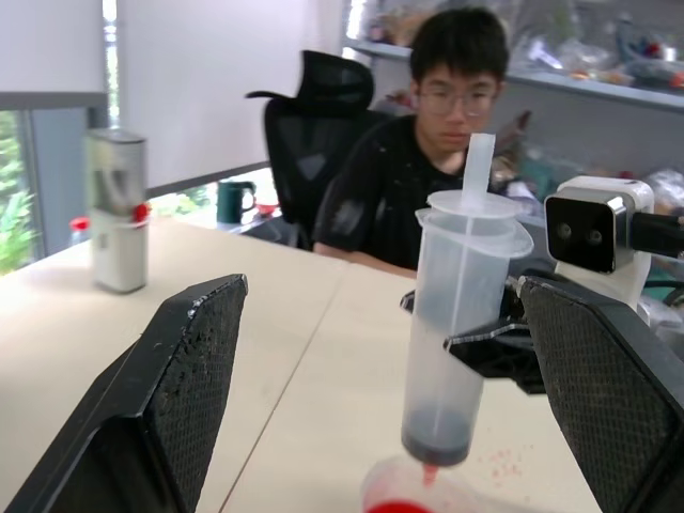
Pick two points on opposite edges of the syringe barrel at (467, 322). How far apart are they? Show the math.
Real span ~ 17.3 cm
Opposite edges: (458, 463), (481, 134)
Apparent span = sqrt((481 - 458)**2 + (463 - 134)**2) = 330 px
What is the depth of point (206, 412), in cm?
7.5
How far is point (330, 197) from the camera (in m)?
0.928
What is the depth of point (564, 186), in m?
0.229
